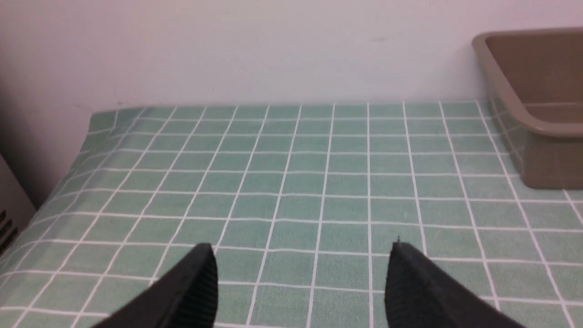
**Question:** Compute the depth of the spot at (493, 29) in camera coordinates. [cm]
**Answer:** 51.6

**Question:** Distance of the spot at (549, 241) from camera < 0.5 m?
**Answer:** yes

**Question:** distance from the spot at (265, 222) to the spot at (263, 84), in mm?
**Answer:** 248

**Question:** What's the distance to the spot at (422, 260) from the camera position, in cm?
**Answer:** 10.3

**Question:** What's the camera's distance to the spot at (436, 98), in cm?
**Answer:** 57.8

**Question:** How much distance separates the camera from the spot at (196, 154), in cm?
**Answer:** 51.2

